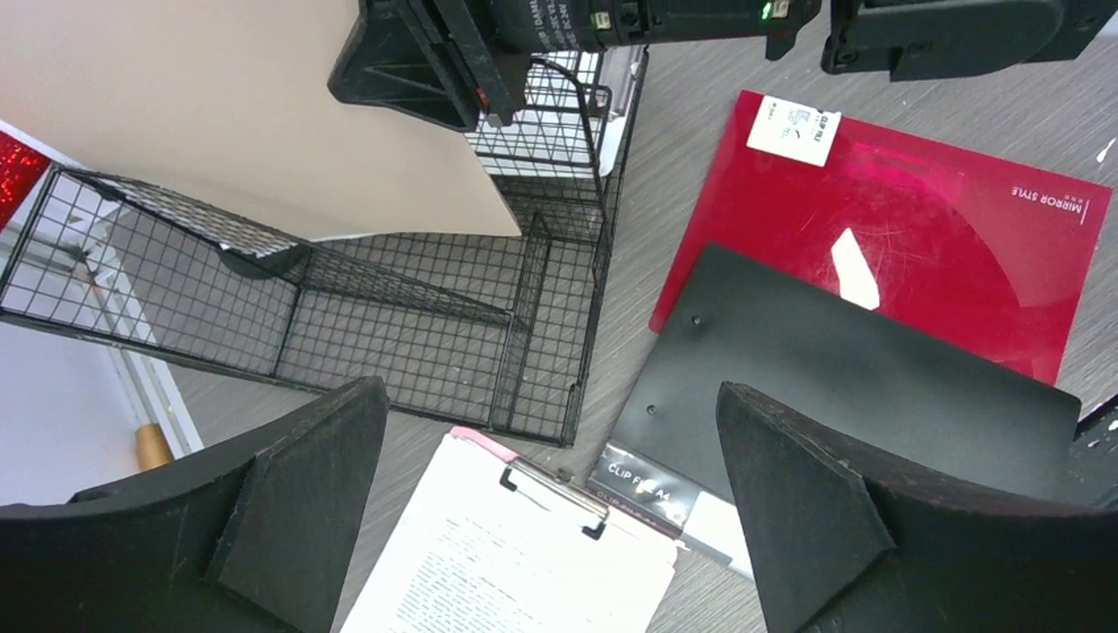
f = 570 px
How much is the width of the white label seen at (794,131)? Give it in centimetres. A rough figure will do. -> 7 cm
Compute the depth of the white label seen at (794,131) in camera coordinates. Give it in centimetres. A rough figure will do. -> 53 cm
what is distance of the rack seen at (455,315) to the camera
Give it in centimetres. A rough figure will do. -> 54 cm
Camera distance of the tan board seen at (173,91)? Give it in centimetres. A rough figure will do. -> 27 cm
